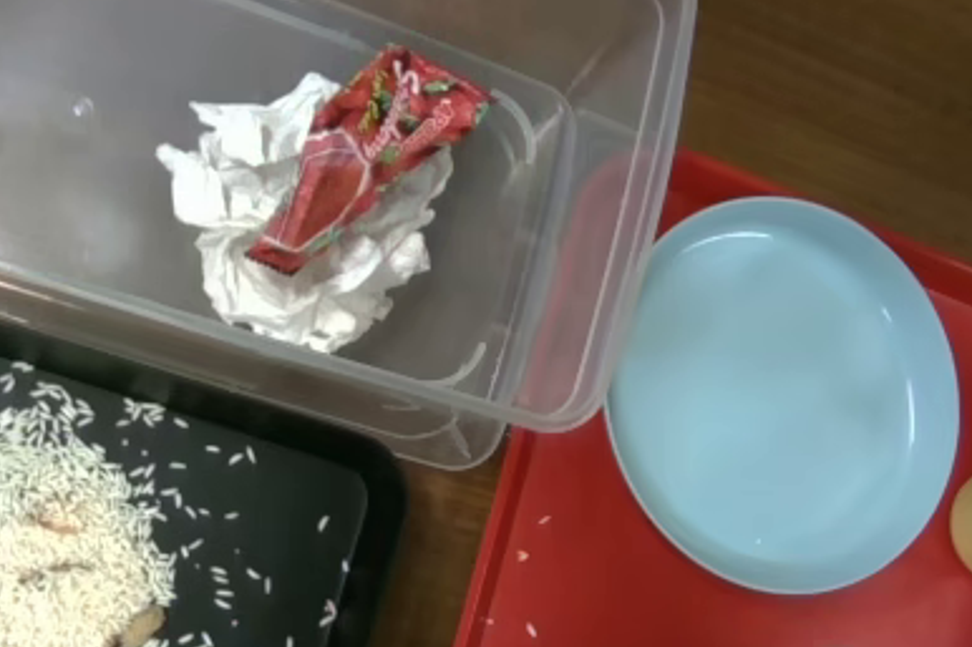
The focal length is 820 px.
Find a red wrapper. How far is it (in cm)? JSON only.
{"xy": [406, 109], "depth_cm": 34.5}
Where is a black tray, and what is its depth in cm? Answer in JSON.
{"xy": [278, 469], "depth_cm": 34.3}
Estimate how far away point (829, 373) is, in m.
0.400
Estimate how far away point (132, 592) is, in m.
0.325
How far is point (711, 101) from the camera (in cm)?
41.2
